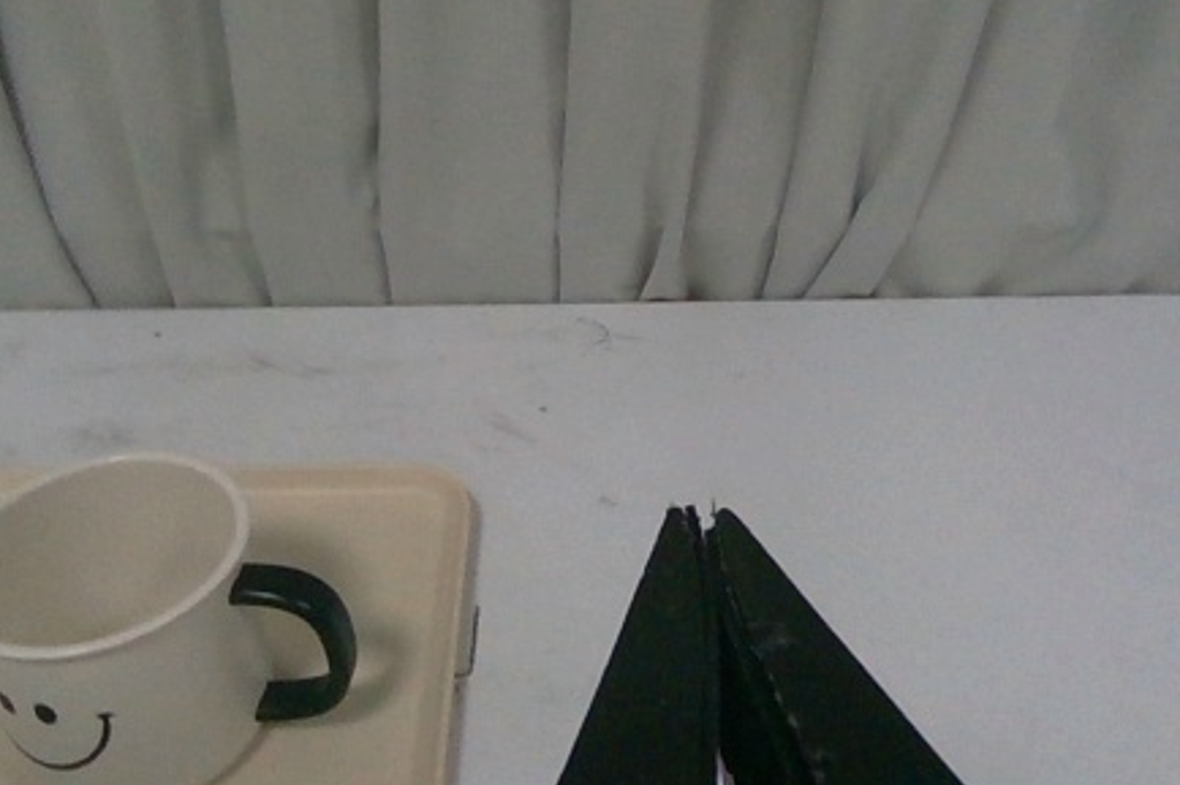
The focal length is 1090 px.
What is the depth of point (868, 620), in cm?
43.6
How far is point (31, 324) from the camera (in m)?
0.634
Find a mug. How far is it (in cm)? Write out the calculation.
Position in the image: (99, 588)
Endpoints: (51, 476), (230, 768)
Span in pixels = sqrt((230 - 51)**2 + (768 - 476)**2) = 342 px
True span ~ 11.8 cm
Depth = focal length * true span / span in pixels = 1090 * 11.8 / 342 = 37.6 cm
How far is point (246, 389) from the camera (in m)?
0.576
